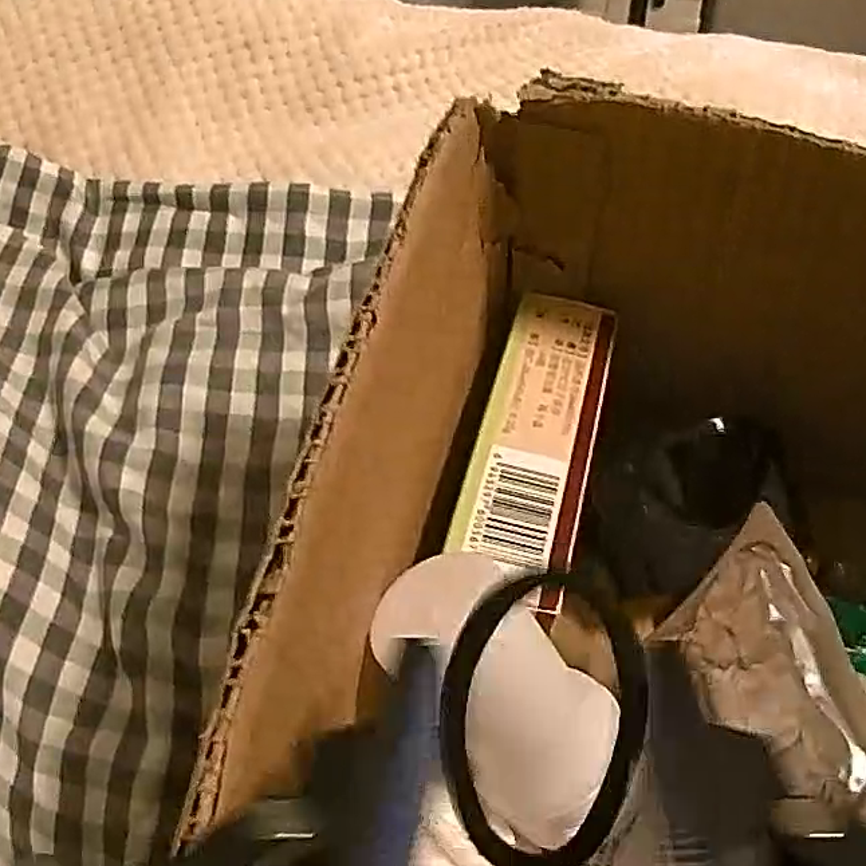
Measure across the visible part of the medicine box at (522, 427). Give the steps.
Actual span ≈ 2.9 cm
Edges: (483, 417), (591, 445)
Apparent span = √((591 − 483)² + (445 − 417)²) = 112 px
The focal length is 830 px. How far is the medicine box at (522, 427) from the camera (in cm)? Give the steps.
Distance = focal length × actual span / apparent span = 830 × 2.9 / 112 = 21.5 cm
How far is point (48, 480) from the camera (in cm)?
26.3
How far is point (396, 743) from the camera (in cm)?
9.6
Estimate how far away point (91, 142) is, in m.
0.347
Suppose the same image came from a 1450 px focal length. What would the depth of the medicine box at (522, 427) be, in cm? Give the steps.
Distance = focal length × actual span / apparent span = 1450 × 2.9 / 112 = 37.5 cm
